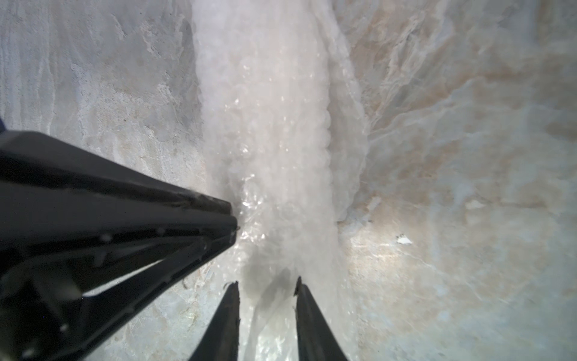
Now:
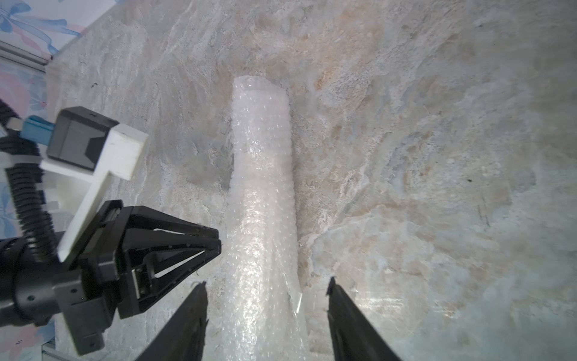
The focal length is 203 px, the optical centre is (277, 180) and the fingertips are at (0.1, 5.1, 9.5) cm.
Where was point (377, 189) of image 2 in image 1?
[471, 46]
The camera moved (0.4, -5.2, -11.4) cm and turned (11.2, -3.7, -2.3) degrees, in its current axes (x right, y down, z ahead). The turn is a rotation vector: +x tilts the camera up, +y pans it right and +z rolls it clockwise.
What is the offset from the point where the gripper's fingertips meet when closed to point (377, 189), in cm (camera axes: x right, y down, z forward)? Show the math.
Match in image 1: (471, 46)
Lens distortion: small
Corrected for the turn = (471, 46) rotated by (-11.2, 3.7, 2.3) degrees = (480, 98)
Shift in x = 480 − 377 = 103 px
Pixels from centre = 480 − 277 = 203 px
Depth = (focal length × move right − pixels from centre × move ahead) / shift = (203 × 0.4 − 203 × (-11.4)) / 103 = (81.2 − (-2314.2)) / 103 = 2395.4 / 103 = 23.3 cm
Right of the camera = (x − centre x) × depth / focal length = (377 − 277) × 23.3 / 203 = 11.5 cm
Down from the camera = (y − centre y) × depth / focal length = (189 − 180) × 23.3 / 203 = 1.0 cm
Offset = (right, down, depth) − fingertips = (11.5, 1.0, 23.3) − (0.1, 5.1, 9.5) = (11.4, -4.1, 13.8) cm
Between the fingers? no
